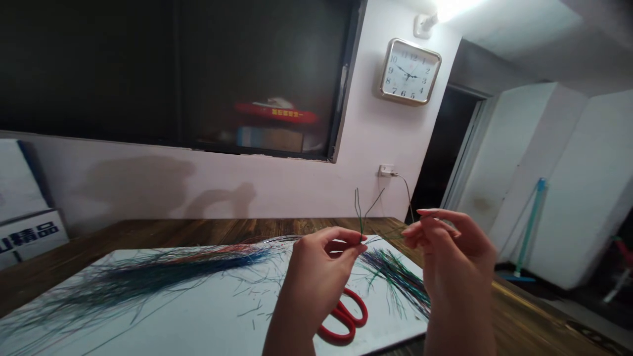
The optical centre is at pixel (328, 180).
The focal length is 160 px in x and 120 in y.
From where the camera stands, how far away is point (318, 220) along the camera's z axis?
2.519 feet

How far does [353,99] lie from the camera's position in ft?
2.253

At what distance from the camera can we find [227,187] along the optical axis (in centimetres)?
65.5

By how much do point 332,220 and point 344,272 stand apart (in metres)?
0.653

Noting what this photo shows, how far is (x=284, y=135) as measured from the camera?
27.65 inches

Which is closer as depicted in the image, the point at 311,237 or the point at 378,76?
the point at 311,237

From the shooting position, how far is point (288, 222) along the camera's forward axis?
0.715 metres

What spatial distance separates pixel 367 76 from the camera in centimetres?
67.1

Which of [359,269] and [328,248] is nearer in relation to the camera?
[328,248]

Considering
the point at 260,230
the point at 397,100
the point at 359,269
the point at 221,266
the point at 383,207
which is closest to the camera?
the point at 221,266

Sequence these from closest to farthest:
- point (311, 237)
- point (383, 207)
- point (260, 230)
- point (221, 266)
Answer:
1. point (311, 237)
2. point (221, 266)
3. point (260, 230)
4. point (383, 207)

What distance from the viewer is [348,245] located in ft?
0.630

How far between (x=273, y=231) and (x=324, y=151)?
0.520 m

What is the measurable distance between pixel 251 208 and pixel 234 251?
295 millimetres

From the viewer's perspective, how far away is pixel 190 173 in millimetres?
609

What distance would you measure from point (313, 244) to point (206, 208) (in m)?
0.717

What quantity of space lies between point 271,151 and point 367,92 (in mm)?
548

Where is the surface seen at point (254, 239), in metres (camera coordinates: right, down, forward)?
(-0.249, 0.266, 0.529)

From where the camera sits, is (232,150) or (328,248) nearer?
(328,248)

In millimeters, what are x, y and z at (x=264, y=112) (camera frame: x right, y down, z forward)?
(-268, -378, 661)

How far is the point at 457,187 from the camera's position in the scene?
150.8 cm

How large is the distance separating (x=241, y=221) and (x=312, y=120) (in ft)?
2.209

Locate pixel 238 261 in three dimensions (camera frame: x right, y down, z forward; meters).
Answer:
(-0.233, 0.282, 0.405)
